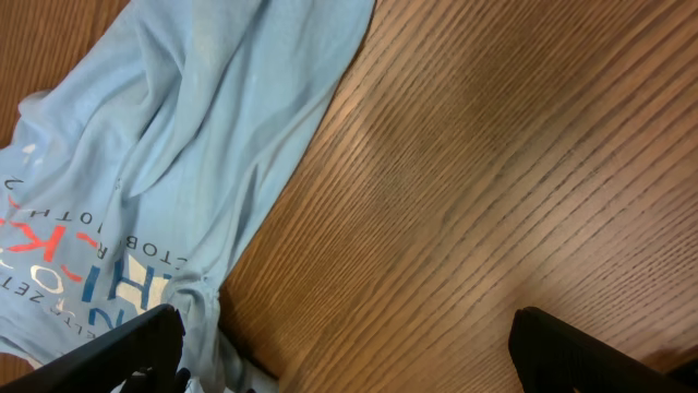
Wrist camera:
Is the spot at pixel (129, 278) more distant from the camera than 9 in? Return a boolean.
True
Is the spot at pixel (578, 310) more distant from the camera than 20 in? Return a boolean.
False
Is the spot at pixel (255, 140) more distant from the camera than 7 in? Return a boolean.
True
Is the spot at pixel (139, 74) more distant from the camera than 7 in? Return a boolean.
True
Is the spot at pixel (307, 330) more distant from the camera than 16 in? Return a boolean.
False
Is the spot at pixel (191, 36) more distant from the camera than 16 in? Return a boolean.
False
